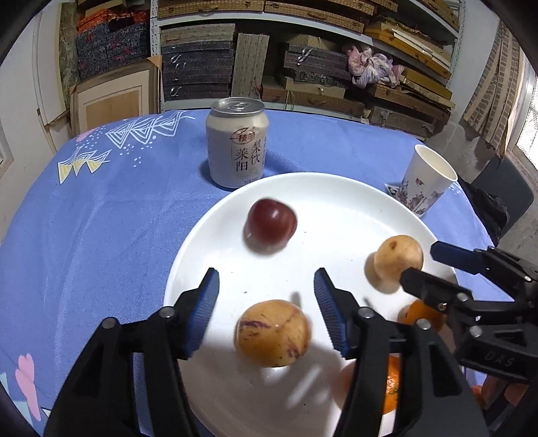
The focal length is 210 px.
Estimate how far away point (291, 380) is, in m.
0.108
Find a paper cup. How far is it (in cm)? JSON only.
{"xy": [428, 175], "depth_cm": 18.2}
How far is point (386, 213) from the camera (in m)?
0.196
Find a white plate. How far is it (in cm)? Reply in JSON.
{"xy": [344, 217], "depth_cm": 20.1}
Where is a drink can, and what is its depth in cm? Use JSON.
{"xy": [236, 123], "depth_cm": 17.1}
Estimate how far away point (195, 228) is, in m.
0.143
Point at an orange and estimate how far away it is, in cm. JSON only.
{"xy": [417, 310], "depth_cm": 12.0}
